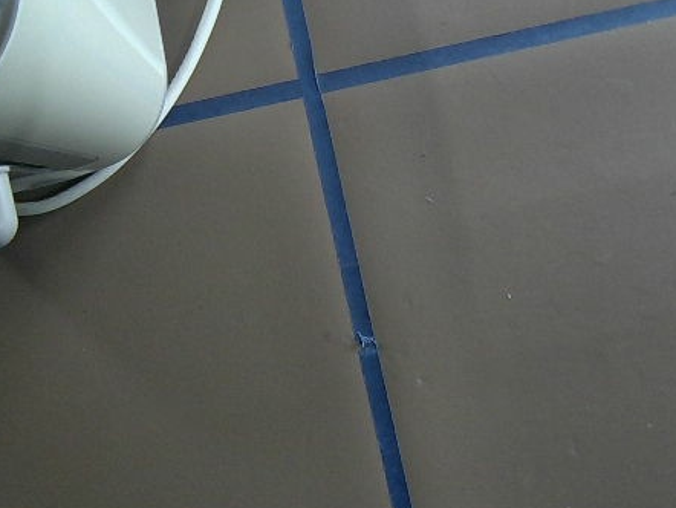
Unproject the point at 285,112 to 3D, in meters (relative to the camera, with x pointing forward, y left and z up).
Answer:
(0.365, 0.027, 0.073)

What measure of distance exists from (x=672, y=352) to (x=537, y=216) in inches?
3.89

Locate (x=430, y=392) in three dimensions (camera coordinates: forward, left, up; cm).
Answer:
(36.9, -4.8, -7.2)

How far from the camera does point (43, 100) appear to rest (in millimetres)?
231

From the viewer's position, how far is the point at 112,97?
0.28 m

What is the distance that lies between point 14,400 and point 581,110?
33.0 centimetres

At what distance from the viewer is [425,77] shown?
362mm

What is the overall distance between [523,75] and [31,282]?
0.904 ft

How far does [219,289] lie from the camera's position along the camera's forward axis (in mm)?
370

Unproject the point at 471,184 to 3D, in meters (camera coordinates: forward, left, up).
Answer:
(0.364, -0.069, 0.036)

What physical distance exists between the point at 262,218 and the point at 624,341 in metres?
0.20

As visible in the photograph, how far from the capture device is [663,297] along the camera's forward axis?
1.191ft

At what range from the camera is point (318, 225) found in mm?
367

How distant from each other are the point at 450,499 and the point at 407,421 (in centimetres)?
4.6

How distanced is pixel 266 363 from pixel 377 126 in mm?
135

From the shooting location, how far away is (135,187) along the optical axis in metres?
0.37

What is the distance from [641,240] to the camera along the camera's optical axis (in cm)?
36.2

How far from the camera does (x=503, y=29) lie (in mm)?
360
